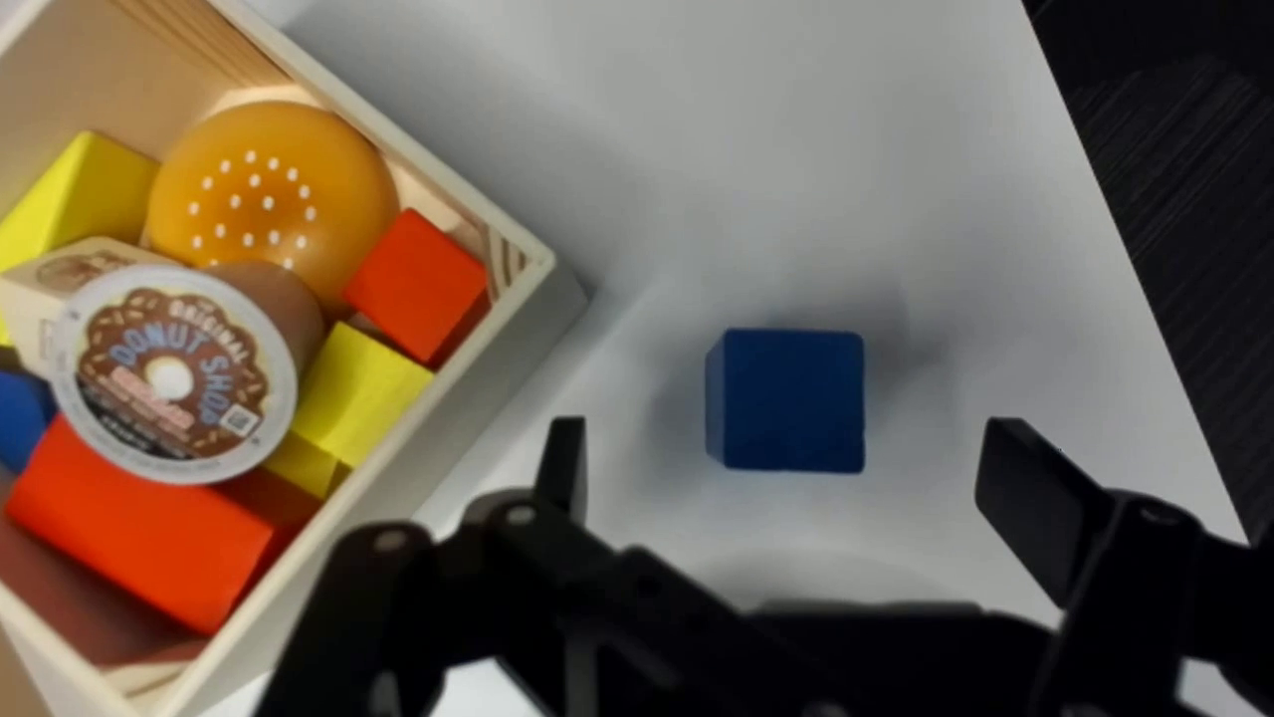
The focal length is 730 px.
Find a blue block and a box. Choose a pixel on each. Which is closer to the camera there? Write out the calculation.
Blue block: at (784, 374), depth: about 15.0 cm
Box: at (121, 68), depth: about 18.7 cm
Compare the depths: 15.0 < 18.7
Closer to the camera: blue block
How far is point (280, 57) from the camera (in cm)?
16.4
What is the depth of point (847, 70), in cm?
21.9
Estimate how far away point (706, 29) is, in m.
0.221
